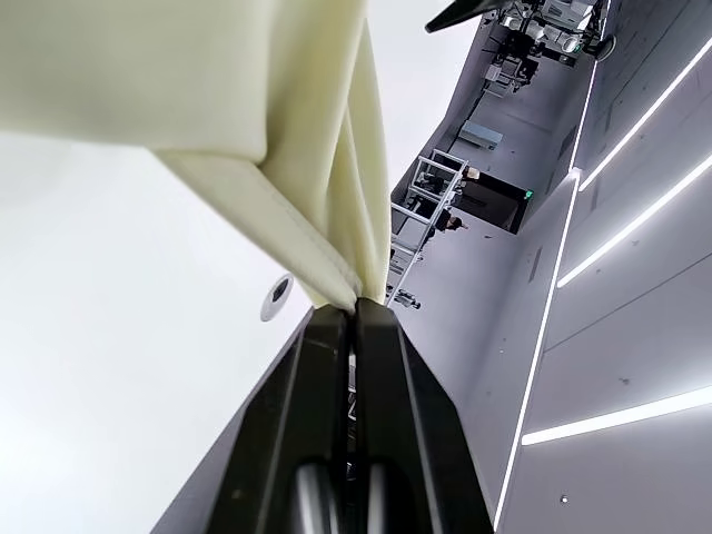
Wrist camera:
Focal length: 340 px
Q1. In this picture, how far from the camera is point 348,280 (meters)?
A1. I'd say 0.09 meters.

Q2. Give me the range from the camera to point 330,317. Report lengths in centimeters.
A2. Roughly 8 centimeters from the viewpoint.

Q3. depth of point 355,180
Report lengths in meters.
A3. 0.10 meters or so.

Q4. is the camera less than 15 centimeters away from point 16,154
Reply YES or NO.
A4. YES

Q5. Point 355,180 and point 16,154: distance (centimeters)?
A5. The distance is about 10 centimeters.

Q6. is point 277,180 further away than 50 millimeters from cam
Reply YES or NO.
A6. YES

